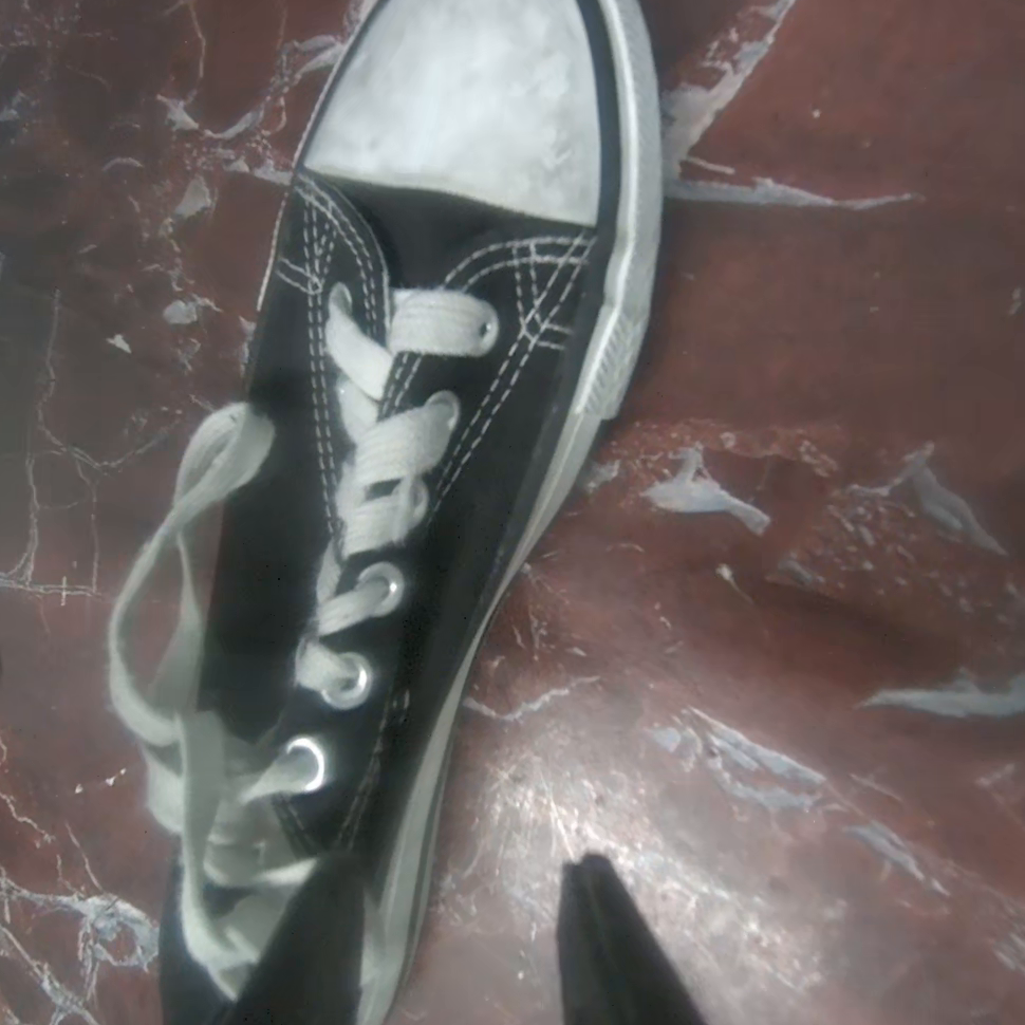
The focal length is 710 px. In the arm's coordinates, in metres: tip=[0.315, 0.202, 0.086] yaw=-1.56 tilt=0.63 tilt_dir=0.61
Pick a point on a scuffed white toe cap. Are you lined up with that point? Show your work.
Scuffed white toe cap: pixel (463, 108)
Spot straight below the gripper: (587, 732)
Offset right in the image ~ -0.012 m
Offset up in the image ~ 0.117 m
Image right, in the arm's axes = (cos(yaw), sin(yaw)) = (cos(-1.56), sin(-1.56)) = (0.011, -1.000)
Image up, in the arm's axes = (-sin(yaw), cos(yaw)) = (1.000, 0.011)
Move = offset right * image right + offset up * image up = -0.012 * (0.011, -1.000) + 0.117 * (1.000, 0.011) = (0.117, 0.013) m
New position = tip + move = (0.315, 0.202) + (0.117, 0.013) = (0.432, 0.215) m
Length of the move = sqrt(0.117**2 + 0.013**2) = 0.118 m
Lined up (within 0.02 m)? 0.118 >= 0.02, so no
